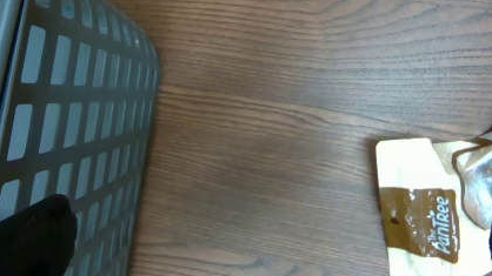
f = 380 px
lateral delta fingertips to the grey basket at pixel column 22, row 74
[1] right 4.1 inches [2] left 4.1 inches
[2]
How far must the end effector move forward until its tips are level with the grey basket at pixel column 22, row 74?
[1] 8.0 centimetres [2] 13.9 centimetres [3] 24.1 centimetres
[1]
